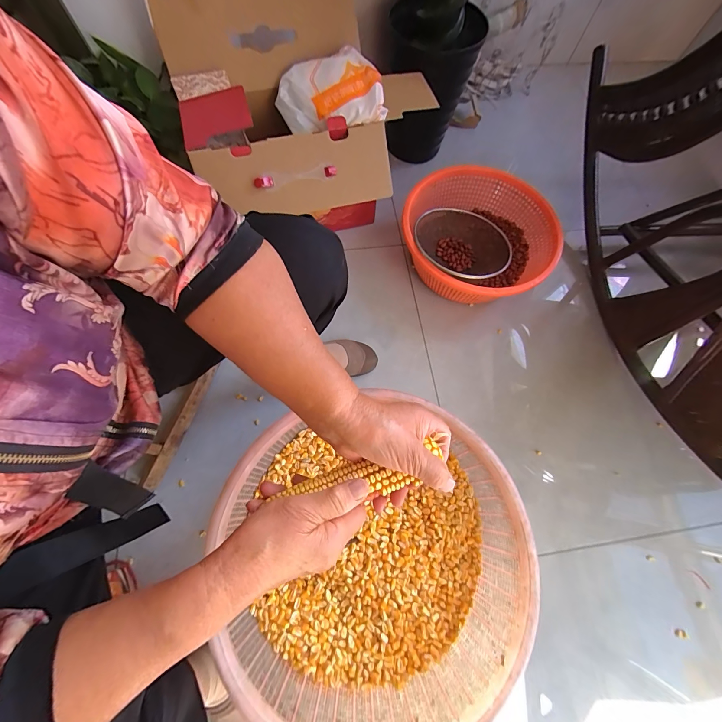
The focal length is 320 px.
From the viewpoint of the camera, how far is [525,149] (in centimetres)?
109.2

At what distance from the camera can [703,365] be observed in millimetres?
568

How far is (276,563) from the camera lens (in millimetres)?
232

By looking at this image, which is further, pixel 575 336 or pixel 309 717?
pixel 575 336

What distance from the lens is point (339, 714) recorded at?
1.116 ft

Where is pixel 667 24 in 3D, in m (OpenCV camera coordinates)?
(0.803, -0.881, 0.839)

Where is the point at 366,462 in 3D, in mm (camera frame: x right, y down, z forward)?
(5, 94, 297)

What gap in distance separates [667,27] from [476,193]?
2.204ft

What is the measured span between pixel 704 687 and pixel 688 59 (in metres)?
1.048

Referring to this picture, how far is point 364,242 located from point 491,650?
842 mm

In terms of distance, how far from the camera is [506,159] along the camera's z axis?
1.137 m

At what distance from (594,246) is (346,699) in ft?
3.306

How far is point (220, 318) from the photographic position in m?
0.264

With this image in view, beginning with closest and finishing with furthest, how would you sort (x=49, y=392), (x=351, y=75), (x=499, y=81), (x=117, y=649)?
(x=49, y=392)
(x=117, y=649)
(x=351, y=75)
(x=499, y=81)

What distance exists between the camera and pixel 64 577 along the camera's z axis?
285 mm

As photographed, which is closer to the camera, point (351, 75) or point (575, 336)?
point (351, 75)

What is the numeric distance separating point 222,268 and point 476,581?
0.468 metres

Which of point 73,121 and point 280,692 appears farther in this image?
point 280,692

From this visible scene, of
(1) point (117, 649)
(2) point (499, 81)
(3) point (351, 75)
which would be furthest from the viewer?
(2) point (499, 81)

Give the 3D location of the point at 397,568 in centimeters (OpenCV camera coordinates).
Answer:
(4.6, 26.1, 40.3)

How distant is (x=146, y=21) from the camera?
55.7 centimetres

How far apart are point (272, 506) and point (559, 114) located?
1.356m

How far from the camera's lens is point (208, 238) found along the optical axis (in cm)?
25.0
